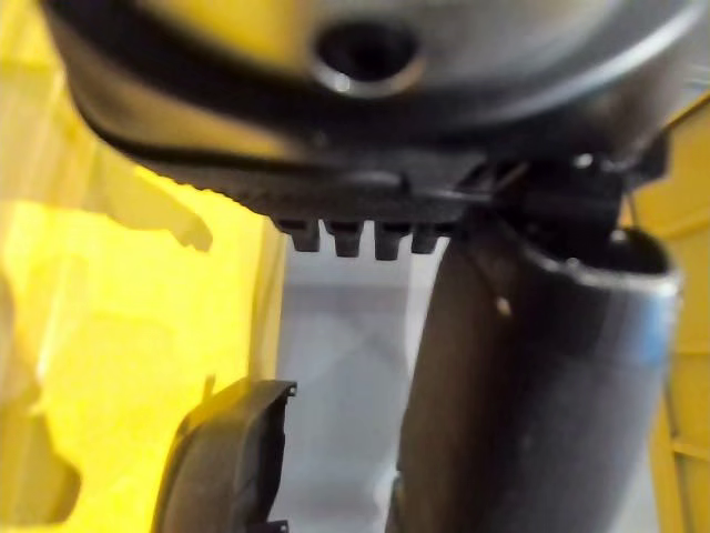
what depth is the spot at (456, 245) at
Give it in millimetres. It's 62 millimetres away.
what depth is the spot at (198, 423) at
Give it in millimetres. It's 233 millimetres away.
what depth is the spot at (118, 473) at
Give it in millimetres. It's 154 millimetres away.
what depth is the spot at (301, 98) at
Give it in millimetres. It's 43 millimetres away.
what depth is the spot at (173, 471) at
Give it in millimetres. It's 200 millimetres away.
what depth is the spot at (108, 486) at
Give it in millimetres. It's 148 millimetres away.
